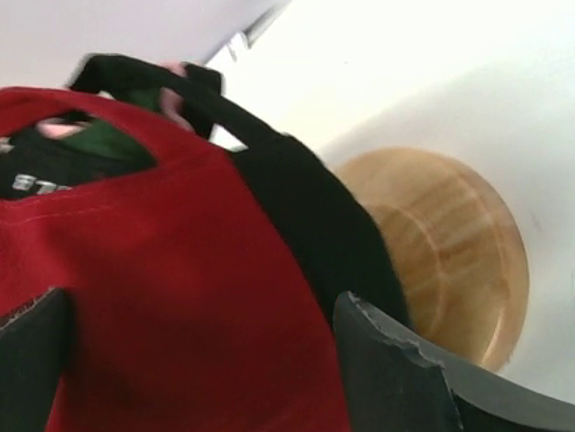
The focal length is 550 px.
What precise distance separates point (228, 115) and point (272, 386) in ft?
0.297

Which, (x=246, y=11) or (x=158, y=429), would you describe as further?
(x=246, y=11)

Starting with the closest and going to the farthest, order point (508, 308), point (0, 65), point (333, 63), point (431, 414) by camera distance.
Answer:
point (431, 414) → point (508, 308) → point (333, 63) → point (0, 65)

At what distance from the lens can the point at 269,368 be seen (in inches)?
6.06

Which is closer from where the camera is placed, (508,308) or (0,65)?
(508,308)

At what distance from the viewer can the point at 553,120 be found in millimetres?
286

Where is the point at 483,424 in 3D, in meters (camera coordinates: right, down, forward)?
(0.024, 0.025, 0.068)

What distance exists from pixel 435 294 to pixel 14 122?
0.224 meters

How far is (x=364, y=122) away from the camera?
374 mm

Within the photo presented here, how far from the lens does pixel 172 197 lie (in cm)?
15.6

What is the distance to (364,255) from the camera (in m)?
0.174

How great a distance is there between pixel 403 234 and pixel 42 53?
34.7cm

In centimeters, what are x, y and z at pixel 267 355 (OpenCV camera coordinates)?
(-0.6, 4.0, 15.5)

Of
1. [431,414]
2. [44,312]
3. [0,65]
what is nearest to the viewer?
[431,414]

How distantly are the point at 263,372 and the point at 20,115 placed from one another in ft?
0.387

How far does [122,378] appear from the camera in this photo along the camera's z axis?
0.143 meters

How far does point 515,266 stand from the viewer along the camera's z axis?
0.284 meters

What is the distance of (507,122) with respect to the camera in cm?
30.3

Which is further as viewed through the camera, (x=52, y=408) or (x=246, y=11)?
(x=246, y=11)

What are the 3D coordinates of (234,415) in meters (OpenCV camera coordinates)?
(-0.015, 0.055, 0.147)

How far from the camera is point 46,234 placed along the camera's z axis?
0.492 feet

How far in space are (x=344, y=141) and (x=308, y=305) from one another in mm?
239

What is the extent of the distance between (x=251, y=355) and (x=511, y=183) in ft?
0.659
